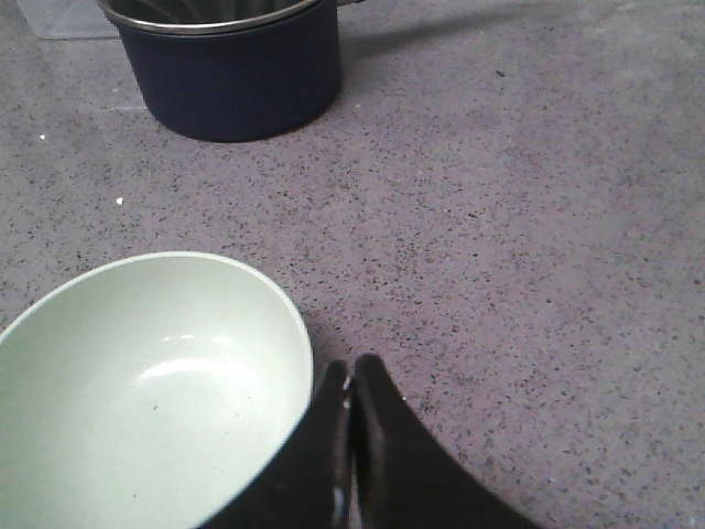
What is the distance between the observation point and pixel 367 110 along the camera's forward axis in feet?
1.29

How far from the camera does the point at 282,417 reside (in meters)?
0.23

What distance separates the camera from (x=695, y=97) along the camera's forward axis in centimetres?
36.9

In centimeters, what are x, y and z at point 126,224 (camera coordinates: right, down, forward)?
(-13.9, -1.7, 34.1)

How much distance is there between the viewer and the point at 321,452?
0.255ft

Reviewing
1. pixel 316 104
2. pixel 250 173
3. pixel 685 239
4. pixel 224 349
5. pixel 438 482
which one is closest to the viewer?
pixel 438 482

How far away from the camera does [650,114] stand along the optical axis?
363mm

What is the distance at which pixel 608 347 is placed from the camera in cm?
26.0

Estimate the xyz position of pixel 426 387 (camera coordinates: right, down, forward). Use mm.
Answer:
(37, 64, 256)

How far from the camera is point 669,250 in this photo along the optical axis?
292 millimetres

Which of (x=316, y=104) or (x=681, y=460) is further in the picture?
(x=316, y=104)

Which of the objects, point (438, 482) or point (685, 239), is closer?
point (438, 482)

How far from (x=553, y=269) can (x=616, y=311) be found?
3.7cm

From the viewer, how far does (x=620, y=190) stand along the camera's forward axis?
0.32 m

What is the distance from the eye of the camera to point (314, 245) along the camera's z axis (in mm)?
317

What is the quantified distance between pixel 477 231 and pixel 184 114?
215 millimetres

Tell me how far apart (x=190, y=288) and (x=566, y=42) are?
1.145 feet

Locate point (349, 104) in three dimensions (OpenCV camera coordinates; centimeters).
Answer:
(0.1, -10.9, 40.0)

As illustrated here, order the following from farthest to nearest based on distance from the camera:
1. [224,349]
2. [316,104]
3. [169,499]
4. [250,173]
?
[316,104] → [250,173] → [224,349] → [169,499]

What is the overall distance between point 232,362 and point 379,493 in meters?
0.19

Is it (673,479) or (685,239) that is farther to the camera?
(685,239)

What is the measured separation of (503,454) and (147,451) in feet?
0.50
